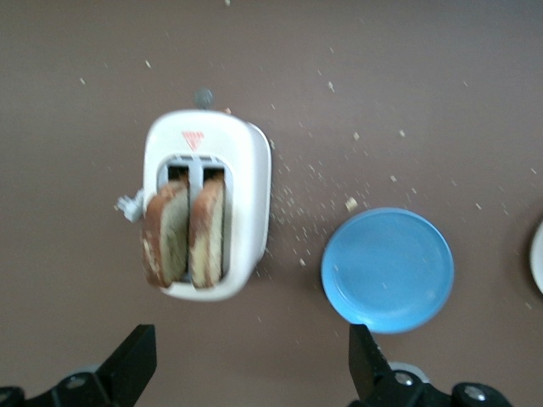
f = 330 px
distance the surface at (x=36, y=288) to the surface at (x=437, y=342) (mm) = 702
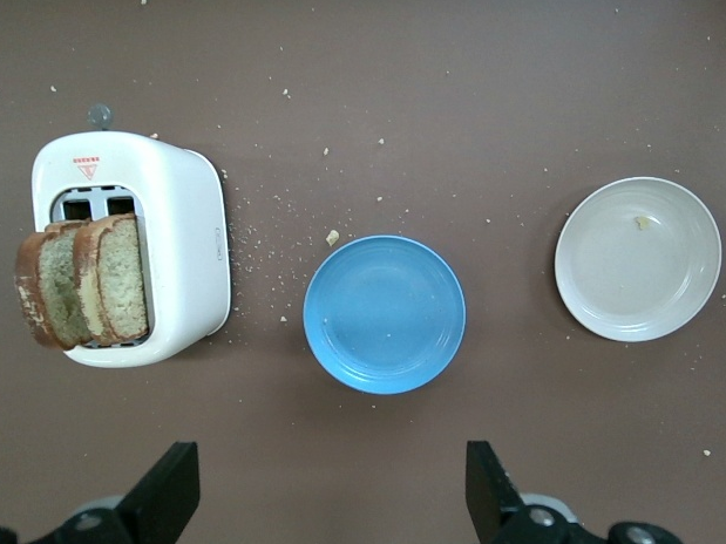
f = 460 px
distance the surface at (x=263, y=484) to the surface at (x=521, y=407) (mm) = 359
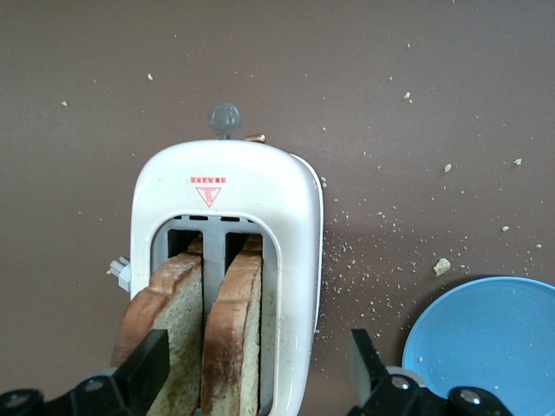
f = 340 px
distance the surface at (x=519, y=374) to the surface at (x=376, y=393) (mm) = 355
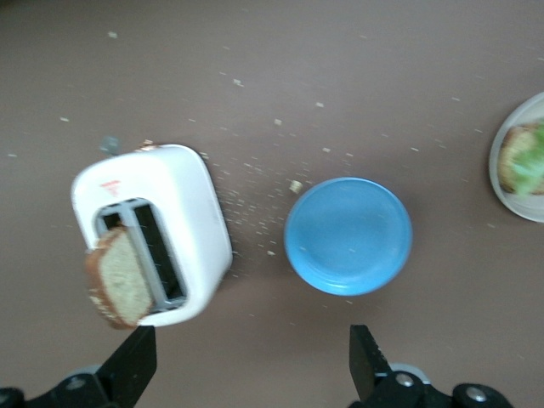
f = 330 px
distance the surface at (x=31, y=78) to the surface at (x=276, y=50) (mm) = 388
